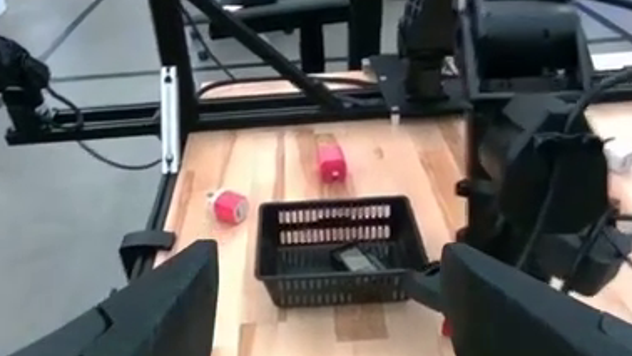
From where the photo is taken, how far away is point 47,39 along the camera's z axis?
12.120 ft

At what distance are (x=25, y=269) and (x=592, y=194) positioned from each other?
1962 mm

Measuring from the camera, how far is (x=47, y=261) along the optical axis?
1.88 meters

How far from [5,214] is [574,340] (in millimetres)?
2434

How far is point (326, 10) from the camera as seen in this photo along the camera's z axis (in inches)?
45.09

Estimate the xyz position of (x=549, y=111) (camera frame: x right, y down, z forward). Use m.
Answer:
(0.128, -0.037, 0.307)

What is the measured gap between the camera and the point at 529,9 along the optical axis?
35.9 cm

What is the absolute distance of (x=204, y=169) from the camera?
726 mm

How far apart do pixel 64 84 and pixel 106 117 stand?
100.50 inches

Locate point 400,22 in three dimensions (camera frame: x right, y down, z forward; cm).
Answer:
(11.9, -22.2, 78.2)

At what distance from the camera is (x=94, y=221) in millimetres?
2058

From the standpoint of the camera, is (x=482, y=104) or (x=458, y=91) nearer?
(x=482, y=104)

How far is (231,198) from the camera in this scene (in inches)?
24.42

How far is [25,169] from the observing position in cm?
241.0

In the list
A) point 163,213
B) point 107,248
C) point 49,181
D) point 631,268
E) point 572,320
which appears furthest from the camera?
point 49,181

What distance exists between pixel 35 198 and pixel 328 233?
202.9 cm

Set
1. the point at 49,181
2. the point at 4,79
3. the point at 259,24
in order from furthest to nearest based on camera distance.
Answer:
the point at 49,181
the point at 259,24
the point at 4,79

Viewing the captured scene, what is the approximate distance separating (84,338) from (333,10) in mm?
1151

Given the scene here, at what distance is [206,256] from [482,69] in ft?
1.01

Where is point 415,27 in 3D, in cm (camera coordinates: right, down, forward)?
(13.2, -20.2, 73.5)

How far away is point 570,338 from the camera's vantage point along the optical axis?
6.9cm

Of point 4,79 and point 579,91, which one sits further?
point 4,79
